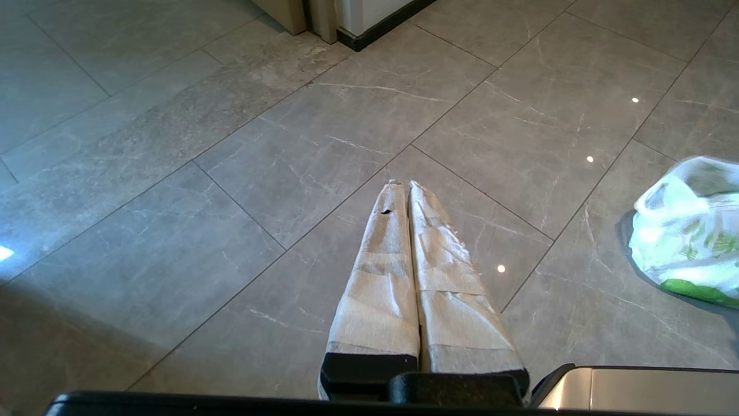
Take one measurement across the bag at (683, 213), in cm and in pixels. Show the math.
Actual size ≈ 26.6 cm
Edges: (683, 160), (683, 296)
Size in the image = 296 − 160 = 136 px
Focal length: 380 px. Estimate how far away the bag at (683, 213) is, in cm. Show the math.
Depth = focal length × actual size ÷ size in the image = 380 × 26.6 ÷ 136 = 74.3 cm
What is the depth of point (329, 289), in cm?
76.4
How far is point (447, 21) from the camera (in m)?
1.260
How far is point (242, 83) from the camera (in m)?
1.107
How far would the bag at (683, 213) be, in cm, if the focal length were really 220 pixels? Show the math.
Depth = focal length × actual size ÷ size in the image = 220 × 26.6 ÷ 136 = 43.0 cm
